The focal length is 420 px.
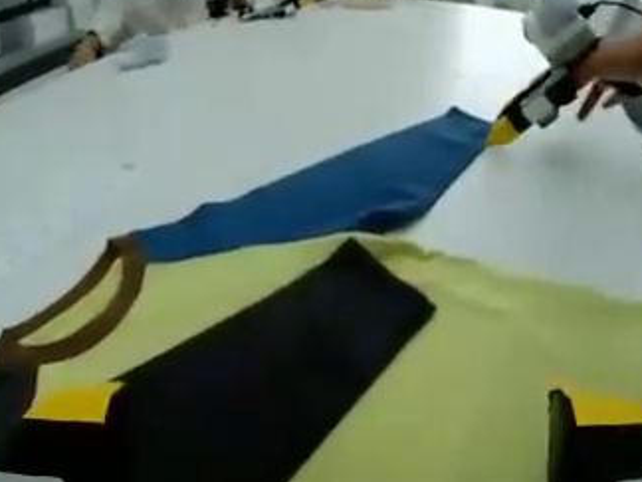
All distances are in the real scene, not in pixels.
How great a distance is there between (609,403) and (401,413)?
139 mm

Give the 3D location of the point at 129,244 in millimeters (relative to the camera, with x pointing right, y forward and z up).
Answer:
(-156, 320, -5)

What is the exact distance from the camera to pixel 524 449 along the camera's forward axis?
18.8 centimetres

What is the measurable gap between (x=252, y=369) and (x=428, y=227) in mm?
189

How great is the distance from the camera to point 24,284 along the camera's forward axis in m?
0.29

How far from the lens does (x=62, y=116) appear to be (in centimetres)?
59.6

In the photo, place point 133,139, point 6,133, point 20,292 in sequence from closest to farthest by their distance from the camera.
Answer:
1. point 20,292
2. point 133,139
3. point 6,133

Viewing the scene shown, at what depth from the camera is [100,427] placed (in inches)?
3.30

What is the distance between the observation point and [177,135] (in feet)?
1.63

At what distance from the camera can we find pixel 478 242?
0.33 metres

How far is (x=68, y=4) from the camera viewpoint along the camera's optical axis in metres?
1.68

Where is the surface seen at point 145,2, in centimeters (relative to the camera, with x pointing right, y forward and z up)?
(-61.8, 119.9, 80.9)

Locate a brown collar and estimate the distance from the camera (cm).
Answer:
(66, 320), 25.9 cm

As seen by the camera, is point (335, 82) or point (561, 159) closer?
point (561, 159)

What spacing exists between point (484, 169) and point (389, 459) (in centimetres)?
32.2

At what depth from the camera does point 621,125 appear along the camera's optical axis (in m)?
0.52

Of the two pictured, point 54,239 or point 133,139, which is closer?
point 54,239

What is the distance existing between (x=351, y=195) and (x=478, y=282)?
143 mm
